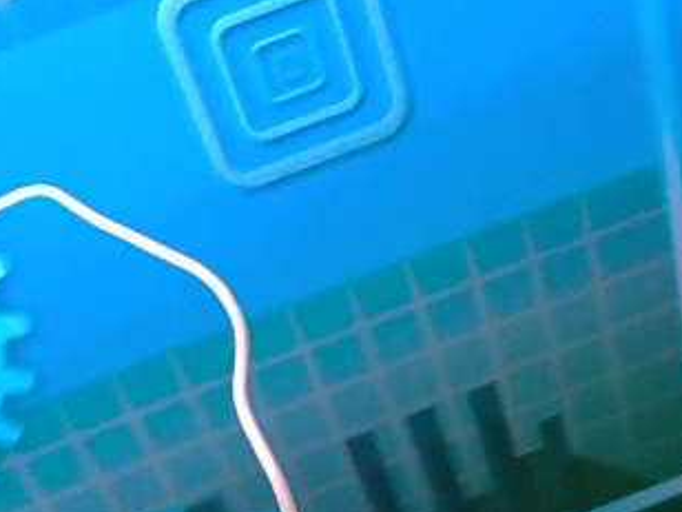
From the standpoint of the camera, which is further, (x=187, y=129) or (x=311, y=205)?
(x=311, y=205)

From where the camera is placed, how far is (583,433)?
596 mm

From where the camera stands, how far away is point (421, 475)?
0.58 meters

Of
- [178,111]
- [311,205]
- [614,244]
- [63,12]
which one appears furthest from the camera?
[614,244]

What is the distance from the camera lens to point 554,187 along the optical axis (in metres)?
0.52

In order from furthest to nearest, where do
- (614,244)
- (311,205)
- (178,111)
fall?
(614,244) > (311,205) > (178,111)

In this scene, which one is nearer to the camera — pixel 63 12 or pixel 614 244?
pixel 63 12

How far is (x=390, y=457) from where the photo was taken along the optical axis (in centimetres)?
57.0

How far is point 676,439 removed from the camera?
61.5 cm

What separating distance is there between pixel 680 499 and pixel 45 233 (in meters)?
0.48

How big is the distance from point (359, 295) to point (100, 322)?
0.15 meters

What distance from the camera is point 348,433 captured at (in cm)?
55.6

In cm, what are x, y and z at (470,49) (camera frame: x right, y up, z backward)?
(7.0, 11.1, -47.5)

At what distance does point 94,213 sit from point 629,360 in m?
0.36

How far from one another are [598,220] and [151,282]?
27.0cm

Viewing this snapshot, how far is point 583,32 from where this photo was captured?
0.48 meters

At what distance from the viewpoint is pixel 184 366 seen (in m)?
0.51

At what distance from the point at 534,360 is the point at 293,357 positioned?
0.16 meters

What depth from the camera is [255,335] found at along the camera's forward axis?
51.5cm

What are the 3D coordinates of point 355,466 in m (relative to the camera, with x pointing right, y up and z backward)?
(0.009, -0.139, -0.567)

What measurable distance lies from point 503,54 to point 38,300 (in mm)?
290

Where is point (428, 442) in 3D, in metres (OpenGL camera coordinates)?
(0.057, -0.123, -0.571)
